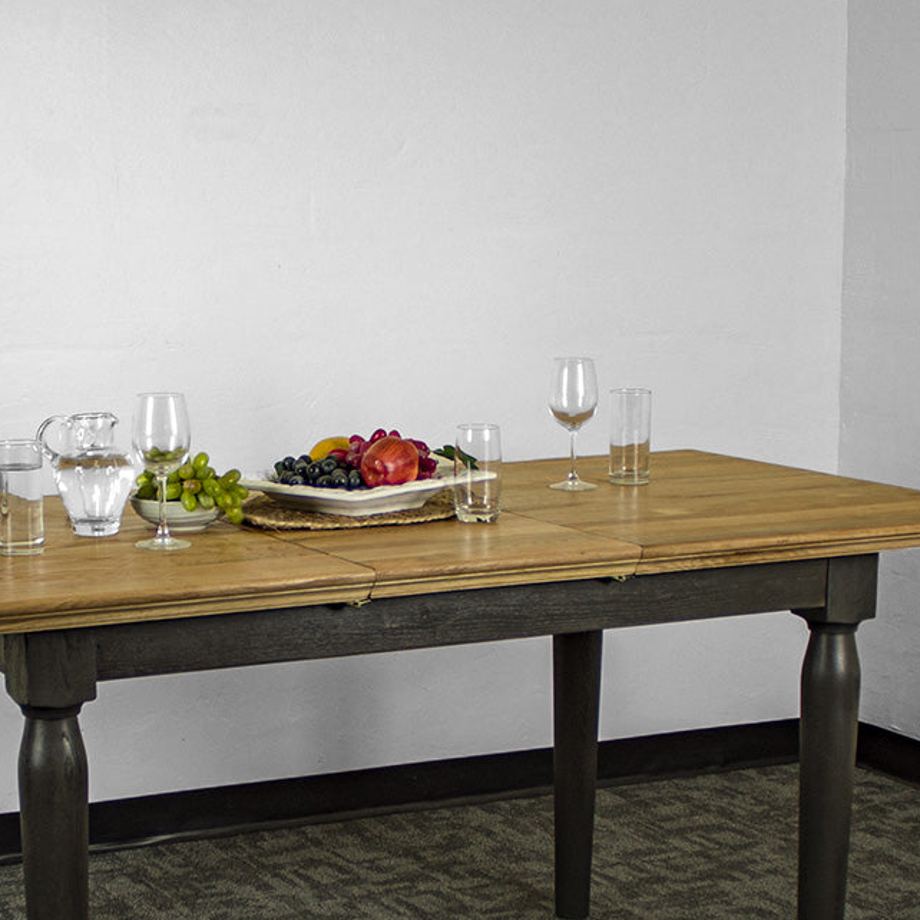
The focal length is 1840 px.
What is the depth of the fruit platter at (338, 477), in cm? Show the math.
Endpoints: (243, 484), (453, 451)
True size ≈ 30.5 cm
Size in pixels = √((453 - 243)² + (484 - 451)²) = 213 px
Depth = focal length · true size / size in pixels = 1840 · 30.5 / 213 = 263.5 cm
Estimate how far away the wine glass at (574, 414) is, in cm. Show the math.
Endpoints: (573, 356), (573, 491)
True size ≈ 21.4 cm
Size in pixels = 491 - 356 = 135 px
Depth = focal length · true size / size in pixels = 1840 · 21.4 / 135 = 291.7 cm
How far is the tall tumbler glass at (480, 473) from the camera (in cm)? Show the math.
Endpoints: (477, 423), (477, 522)
True size ≈ 14.0 cm
Size in pixels = 522 - 423 = 99 px
Depth = focal length · true size / size in pixels = 1840 · 14.0 / 99 = 260.2 cm
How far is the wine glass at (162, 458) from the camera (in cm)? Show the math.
Endpoints: (161, 392), (161, 550)
True size ≈ 21.3 cm
Size in pixels = 550 - 392 = 158 px
Depth = focal length · true size / size in pixels = 1840 · 21.3 / 158 = 248.1 cm
